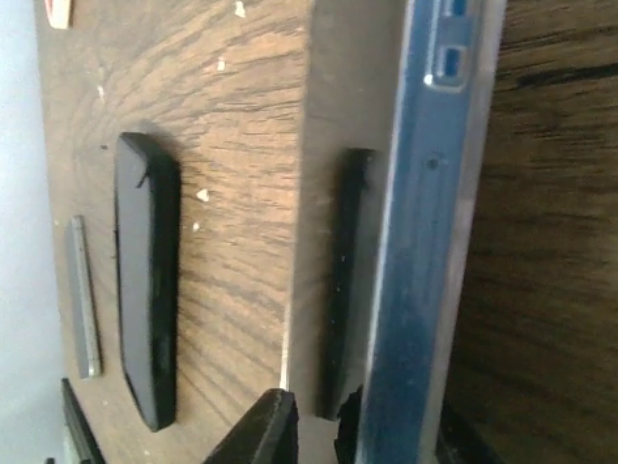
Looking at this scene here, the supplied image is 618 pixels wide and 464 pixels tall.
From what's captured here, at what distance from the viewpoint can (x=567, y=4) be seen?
0.245 ft

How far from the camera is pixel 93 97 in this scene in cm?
38.4

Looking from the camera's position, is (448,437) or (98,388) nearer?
(448,437)

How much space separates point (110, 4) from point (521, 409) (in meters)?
0.327

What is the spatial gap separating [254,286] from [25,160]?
0.647 metres

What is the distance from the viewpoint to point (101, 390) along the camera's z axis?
47.5cm

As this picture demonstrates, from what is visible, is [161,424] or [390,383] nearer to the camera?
[390,383]

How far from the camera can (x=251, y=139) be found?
0.171 metres

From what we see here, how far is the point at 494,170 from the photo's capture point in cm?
8.9

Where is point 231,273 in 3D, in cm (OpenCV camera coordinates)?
(-2.9, 1.6, 19.4)

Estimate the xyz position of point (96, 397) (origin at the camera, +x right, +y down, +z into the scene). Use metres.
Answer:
(-0.204, 0.160, 0.502)

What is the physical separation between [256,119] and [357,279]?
0.076 metres

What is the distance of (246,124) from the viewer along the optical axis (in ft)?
0.569

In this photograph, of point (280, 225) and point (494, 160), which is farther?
point (280, 225)

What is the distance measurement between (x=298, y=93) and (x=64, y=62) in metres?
0.415

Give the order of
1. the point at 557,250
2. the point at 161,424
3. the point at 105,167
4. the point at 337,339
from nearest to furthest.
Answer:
1. the point at 557,250
2. the point at 337,339
3. the point at 161,424
4. the point at 105,167

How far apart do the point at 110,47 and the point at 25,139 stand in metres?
0.450

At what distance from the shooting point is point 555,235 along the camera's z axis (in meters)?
0.080

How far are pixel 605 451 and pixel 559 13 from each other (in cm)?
6.9

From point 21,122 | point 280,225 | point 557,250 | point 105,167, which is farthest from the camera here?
point 21,122

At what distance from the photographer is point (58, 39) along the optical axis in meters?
0.502

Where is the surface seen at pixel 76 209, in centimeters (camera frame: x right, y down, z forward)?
(-21.9, -2.1, 49.6)

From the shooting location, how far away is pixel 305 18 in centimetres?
13.8
